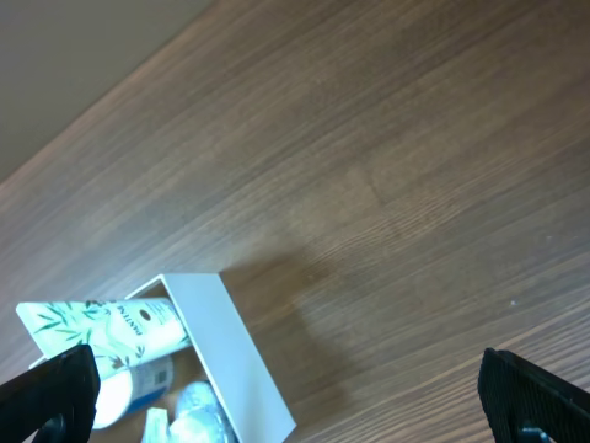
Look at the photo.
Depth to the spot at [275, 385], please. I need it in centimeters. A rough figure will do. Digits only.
42

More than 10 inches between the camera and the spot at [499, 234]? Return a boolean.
True

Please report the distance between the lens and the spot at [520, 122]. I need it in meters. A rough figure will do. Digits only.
0.38

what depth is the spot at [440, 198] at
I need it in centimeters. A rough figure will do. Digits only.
39

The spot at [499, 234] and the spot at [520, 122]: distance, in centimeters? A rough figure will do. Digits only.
11

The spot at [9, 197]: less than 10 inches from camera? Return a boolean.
False

